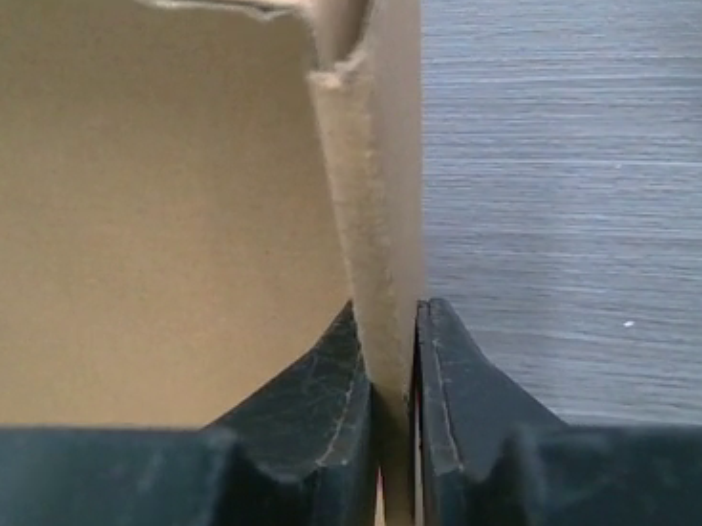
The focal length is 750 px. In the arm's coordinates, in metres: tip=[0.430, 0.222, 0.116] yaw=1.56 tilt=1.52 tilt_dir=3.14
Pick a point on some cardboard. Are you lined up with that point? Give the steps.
Cardboard: at (46, 222)
Spot straight below the gripper: (464, 473)
Error right in the image ≈ -0.083 m
Error up in the image ≈ 0.029 m
Image right, in the arm's axes = (cos(yaw), sin(yaw)) = (cos(1.56), sin(1.56)) = (0.011, 1.000)
Image up, in the arm's axes = (-sin(yaw), cos(yaw)) = (-1.000, 0.011)
Move = error right × image right + error up × image up = -0.083 × (0.011, 1.000) + 0.029 × (-1.000, 0.011) = (-0.030, -0.083) m
Target = tip + move = (0.430, 0.222) + (-0.030, -0.083) = (0.400, 0.139) m
Length of the move = √((-0.030)² + (-0.083)²) = 0.088 m
Lined up (within 0.02 m)? 0.088 ≥ 0.02, so no
